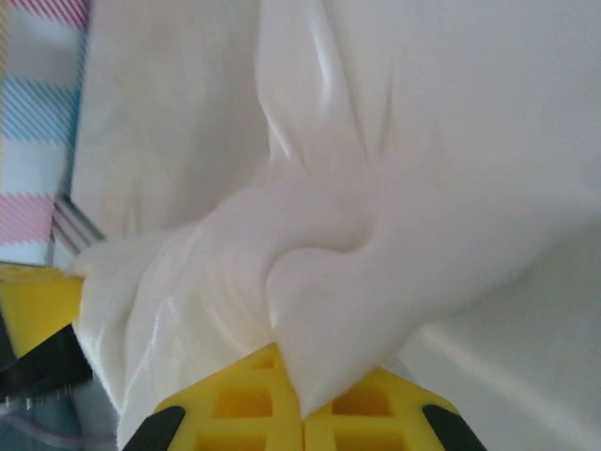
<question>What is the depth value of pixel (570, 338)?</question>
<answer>About 178 millimeters.</answer>
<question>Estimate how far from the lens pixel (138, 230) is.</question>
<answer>About 435 millimeters.</answer>
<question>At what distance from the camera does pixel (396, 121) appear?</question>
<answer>About 227 millimeters.</answer>
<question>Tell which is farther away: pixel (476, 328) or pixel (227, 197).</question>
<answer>Pixel (227, 197).</answer>
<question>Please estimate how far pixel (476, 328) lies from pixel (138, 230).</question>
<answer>About 372 millimeters.</answer>
